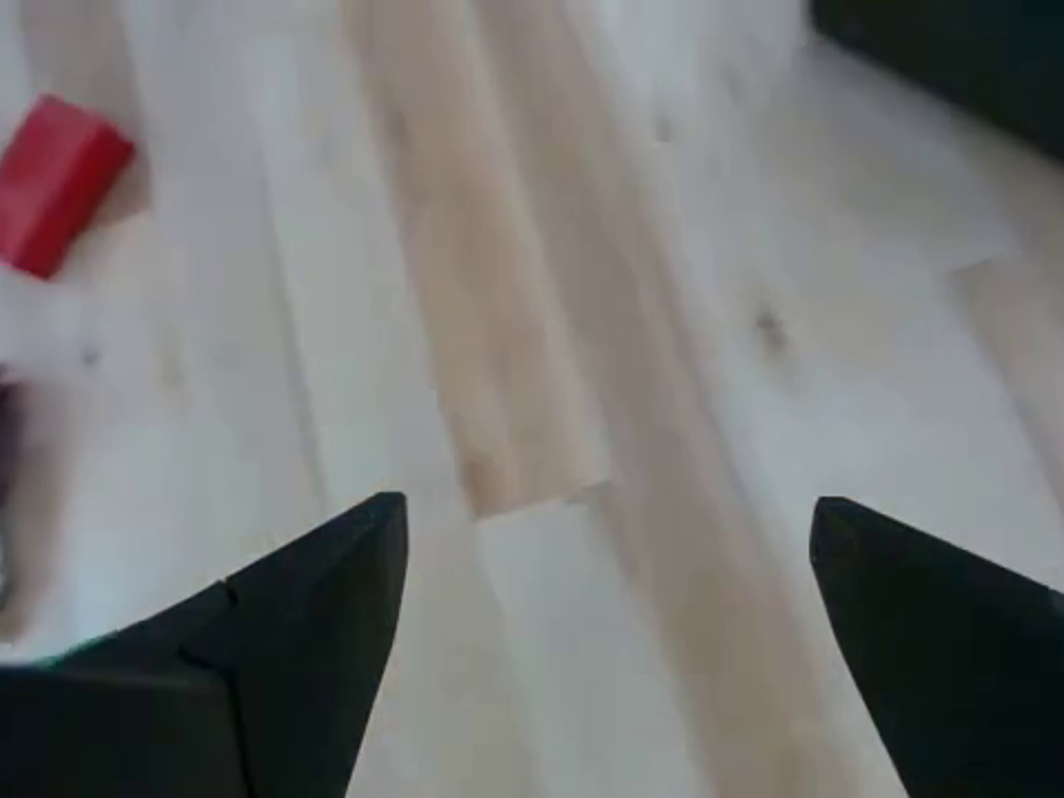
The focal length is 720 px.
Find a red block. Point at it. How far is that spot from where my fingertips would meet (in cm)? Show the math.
Where the fingertips would meet: pixel (614, 525), depth ~ 10.9 cm
Red block: pixel (67, 154), depth ~ 25.6 cm
Ahead = object depth - fingertip depth = 25.6 - 10.9 = 14.7 cm
Right of the fingertips ~ -18.2 cm
Down from the fingertips ~ -10.8 cm
Distance = sqrt(ahead**2 + right**2 + down**2) = sqrt(14.7**2 + (-18.2)**2 + (-10.8)**2) = 25.8 cm
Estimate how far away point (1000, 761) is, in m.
0.07
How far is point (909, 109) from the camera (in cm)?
22.1
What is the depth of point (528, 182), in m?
0.24
